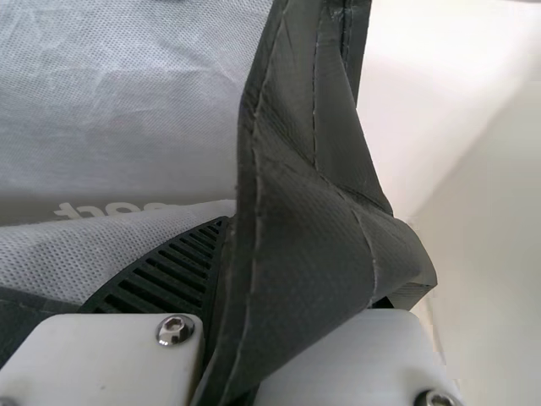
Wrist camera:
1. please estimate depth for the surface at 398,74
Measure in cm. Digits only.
33.6
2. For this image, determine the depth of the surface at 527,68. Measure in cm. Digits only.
32.1
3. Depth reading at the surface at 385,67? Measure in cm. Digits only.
33.1
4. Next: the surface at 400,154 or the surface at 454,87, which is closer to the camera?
surface at 454,87
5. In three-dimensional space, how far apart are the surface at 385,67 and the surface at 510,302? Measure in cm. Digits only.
26.6
